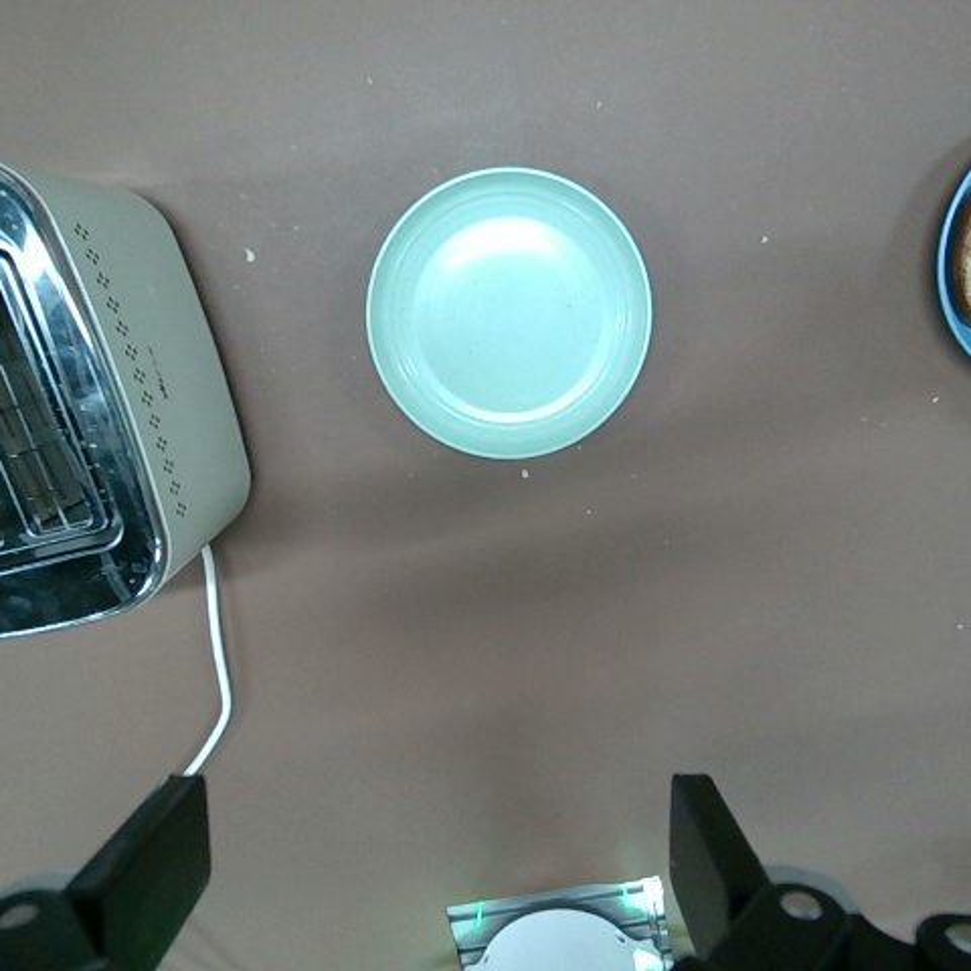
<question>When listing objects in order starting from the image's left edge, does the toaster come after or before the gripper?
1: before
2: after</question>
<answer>1</answer>
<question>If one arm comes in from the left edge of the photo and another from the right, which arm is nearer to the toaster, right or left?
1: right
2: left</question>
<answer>2</answer>
